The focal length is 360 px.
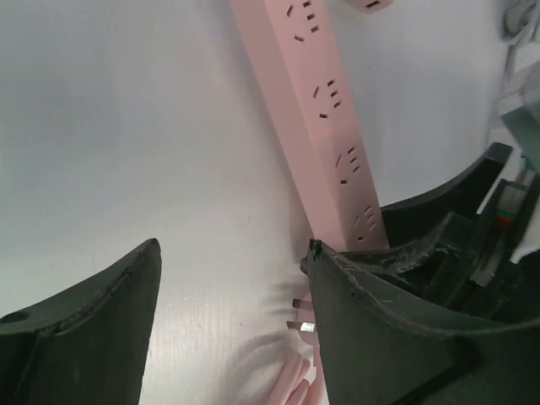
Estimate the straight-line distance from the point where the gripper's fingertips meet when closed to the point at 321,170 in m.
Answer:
0.079

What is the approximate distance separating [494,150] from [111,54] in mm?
210

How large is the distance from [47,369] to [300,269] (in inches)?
8.78

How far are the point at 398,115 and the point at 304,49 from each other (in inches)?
7.07

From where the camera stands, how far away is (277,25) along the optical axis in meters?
0.170

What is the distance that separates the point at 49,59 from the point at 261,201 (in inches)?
5.82

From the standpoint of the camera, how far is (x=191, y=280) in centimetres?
21.9

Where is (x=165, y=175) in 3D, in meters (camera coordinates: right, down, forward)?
(-0.061, -0.015, 0.207)

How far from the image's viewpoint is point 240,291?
24.1 centimetres

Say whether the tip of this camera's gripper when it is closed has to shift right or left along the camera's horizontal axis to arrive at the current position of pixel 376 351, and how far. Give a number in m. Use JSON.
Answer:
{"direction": "right", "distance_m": 0.037}

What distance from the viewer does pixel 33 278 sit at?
0.168 m

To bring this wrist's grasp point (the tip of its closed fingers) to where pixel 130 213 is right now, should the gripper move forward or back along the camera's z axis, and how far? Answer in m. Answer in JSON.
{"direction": "forward", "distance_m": 0.047}

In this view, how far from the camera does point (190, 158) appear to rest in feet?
0.707

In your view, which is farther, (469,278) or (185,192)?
(185,192)

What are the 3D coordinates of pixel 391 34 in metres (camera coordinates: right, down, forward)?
(0.104, -0.145, 0.322)

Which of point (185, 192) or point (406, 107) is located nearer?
point (185, 192)

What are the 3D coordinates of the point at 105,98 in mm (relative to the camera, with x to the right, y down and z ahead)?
(-88, -55, 185)

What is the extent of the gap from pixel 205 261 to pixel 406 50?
0.860 feet

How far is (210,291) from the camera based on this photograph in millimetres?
228

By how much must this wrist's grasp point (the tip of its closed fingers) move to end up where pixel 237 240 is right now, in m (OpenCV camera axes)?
(-0.007, 0.007, 0.090)

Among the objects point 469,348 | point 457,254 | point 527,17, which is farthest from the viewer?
point 527,17

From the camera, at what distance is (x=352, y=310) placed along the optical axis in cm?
9.2

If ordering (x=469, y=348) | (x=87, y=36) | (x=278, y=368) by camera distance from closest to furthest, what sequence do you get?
1. (x=469, y=348)
2. (x=87, y=36)
3. (x=278, y=368)

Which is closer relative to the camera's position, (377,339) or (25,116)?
(377,339)

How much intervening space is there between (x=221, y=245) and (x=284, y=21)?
13.3 cm

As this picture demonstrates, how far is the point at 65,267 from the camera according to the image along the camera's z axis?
0.177 meters

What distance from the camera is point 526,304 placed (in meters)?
0.168
